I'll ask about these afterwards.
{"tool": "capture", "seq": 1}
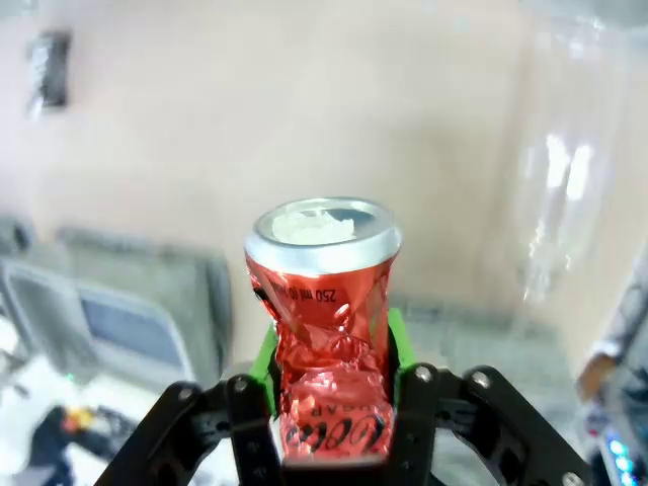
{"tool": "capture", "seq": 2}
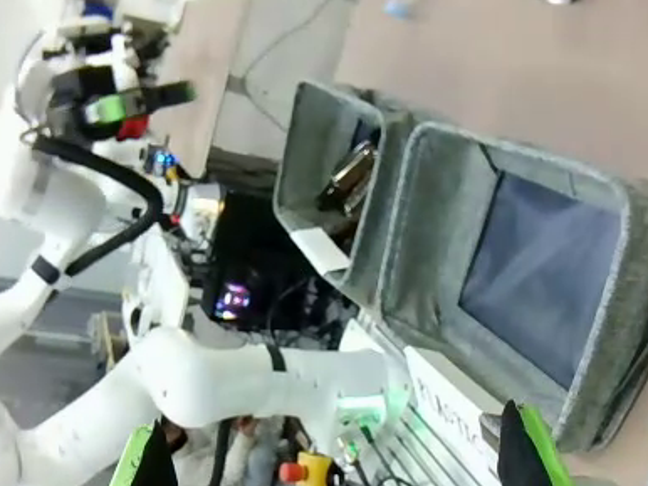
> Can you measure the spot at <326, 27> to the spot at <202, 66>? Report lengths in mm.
~845 mm.
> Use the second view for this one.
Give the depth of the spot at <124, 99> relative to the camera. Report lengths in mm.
~630 mm.
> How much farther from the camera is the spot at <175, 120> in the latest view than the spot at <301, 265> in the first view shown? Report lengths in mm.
2140 mm.
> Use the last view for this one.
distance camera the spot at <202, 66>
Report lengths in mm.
~2007 mm.
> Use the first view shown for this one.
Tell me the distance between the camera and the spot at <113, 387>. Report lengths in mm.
~447 mm.
